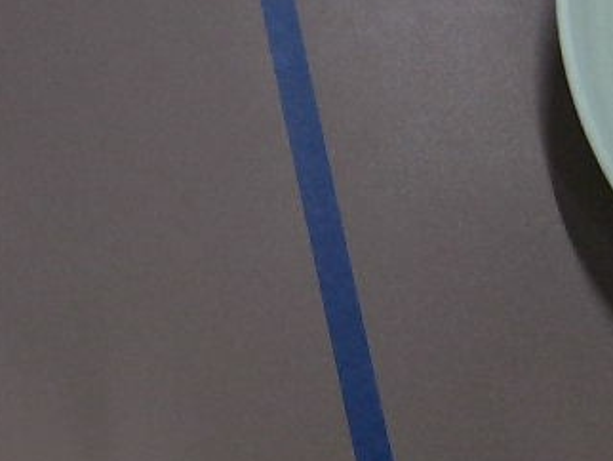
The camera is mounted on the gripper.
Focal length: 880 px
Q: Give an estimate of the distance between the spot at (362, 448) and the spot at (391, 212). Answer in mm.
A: About 67 millimeters
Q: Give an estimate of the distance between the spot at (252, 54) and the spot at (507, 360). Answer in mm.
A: About 116 millimeters
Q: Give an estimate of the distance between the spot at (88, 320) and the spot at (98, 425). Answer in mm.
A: About 31 millimeters
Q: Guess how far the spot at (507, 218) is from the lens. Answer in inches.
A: About 9.7 inches
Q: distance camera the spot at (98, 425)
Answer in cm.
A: About 25.2 centimeters
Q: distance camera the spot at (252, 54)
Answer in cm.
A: About 26.5 centimeters
